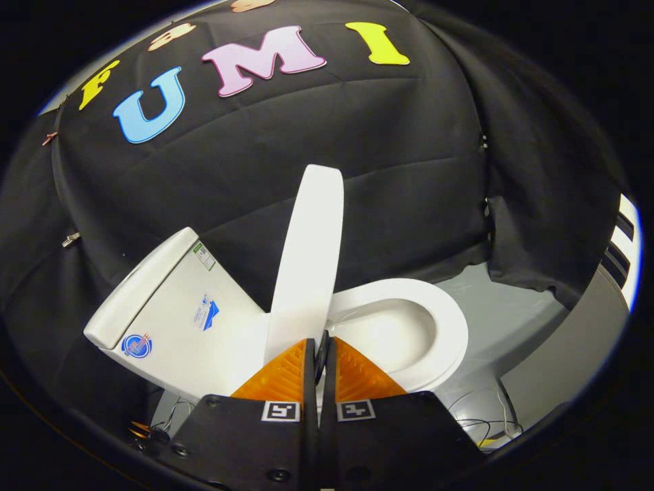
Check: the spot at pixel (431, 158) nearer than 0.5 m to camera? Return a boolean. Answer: false
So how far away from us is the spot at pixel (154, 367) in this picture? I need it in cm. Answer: About 20.4 cm.
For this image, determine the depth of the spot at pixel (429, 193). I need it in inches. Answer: I'd say 29.9 in.
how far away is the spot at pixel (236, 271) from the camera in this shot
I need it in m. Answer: Approximately 0.798 m.
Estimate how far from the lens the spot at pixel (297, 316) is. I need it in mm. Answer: Roughly 135 mm.
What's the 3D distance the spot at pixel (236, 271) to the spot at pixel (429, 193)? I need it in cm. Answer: Close to 80.7 cm.
